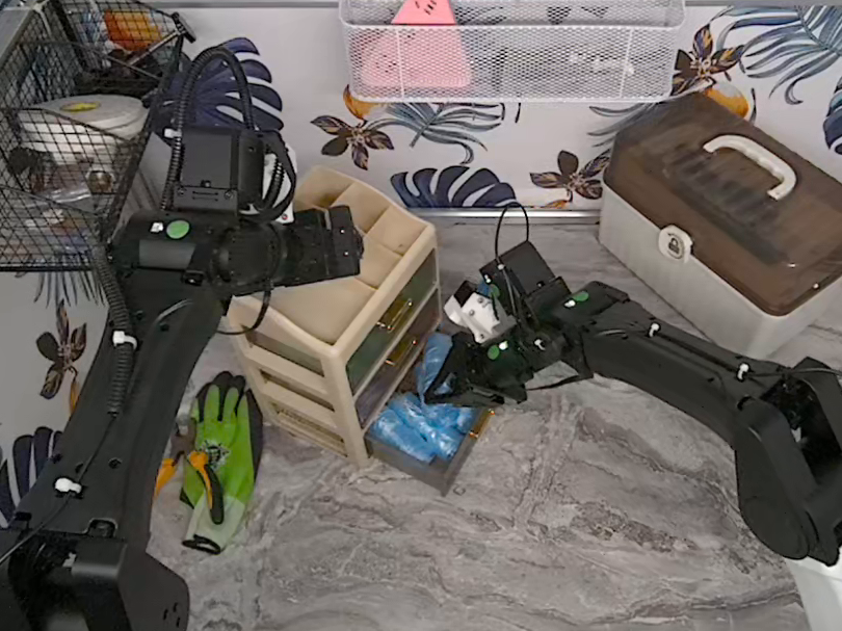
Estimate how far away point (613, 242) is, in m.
1.150
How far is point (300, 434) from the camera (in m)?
0.988
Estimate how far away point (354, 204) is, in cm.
89.3
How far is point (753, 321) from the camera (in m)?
0.967
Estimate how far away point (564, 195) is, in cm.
127.1
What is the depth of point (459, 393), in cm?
83.0
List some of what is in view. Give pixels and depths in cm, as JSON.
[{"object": "blue bag roll two", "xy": [441, 441], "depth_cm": 94.1}, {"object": "blue bag roll one", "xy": [389, 427], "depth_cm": 95.0}, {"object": "green black work glove", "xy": [228, 439], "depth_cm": 97.6}, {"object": "pink triangle item", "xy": [424, 34], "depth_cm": 94.3}, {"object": "brown lid storage box", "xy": [751, 236], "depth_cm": 93.6}]
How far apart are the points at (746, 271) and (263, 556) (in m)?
0.669
